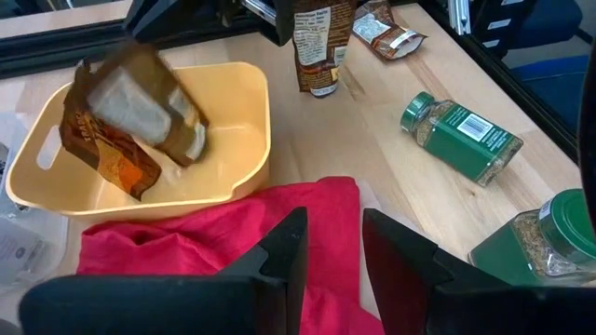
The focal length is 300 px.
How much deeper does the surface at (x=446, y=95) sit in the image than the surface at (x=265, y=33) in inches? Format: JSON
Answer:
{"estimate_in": 4.1}
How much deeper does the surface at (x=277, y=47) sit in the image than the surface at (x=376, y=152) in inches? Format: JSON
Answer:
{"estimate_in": 4.5}
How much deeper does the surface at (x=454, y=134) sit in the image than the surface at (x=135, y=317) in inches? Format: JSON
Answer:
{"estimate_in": 10.0}
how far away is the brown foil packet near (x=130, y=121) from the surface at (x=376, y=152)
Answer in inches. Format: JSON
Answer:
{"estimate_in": 9.5}
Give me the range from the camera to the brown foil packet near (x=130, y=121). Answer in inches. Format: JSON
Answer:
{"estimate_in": 9.9}
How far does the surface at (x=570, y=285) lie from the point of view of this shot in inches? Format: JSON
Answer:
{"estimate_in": 7.1}
